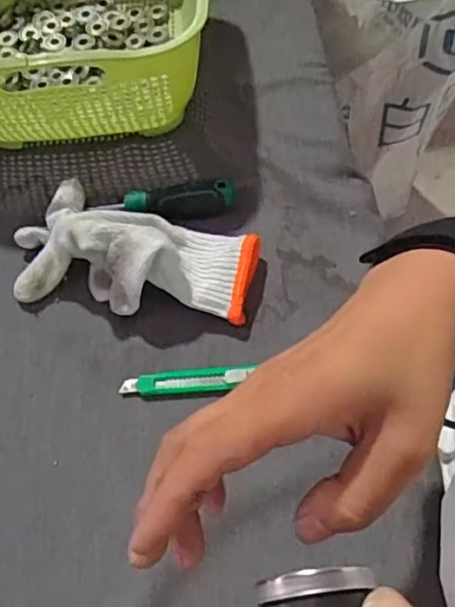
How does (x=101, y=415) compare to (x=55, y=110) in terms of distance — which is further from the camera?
(x=55, y=110)

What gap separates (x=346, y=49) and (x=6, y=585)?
718 millimetres

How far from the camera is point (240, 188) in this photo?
48.9 cm

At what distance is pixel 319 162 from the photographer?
496 millimetres

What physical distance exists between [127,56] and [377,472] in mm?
328

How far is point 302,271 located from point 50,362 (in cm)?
20.2

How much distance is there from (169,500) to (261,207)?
1.078 feet

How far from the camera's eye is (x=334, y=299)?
445mm

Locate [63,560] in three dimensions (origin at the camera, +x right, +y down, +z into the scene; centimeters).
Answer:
(-10.2, 16.0, 35.8)

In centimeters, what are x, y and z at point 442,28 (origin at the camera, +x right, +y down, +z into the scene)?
(26.8, -34.5, 76.5)

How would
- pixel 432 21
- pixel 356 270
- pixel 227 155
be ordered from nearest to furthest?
pixel 356 270 < pixel 227 155 < pixel 432 21

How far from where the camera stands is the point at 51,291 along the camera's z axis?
44.8cm

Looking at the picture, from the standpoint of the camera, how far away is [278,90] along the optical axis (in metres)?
0.531

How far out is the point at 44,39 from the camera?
548mm

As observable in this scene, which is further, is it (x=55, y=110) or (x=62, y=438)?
(x=55, y=110)

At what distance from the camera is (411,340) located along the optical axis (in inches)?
9.02

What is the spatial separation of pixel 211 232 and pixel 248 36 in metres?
0.222

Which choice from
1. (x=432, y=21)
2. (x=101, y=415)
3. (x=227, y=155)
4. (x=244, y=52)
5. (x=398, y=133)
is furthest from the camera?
(x=398, y=133)

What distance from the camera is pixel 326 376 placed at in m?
0.212

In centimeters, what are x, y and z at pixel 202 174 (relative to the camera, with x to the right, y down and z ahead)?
(-2.1, -10.8, 49.2)

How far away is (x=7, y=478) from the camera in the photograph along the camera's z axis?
0.382 metres

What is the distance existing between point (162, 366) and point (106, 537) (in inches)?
4.71

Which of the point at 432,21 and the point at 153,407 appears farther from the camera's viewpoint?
the point at 432,21
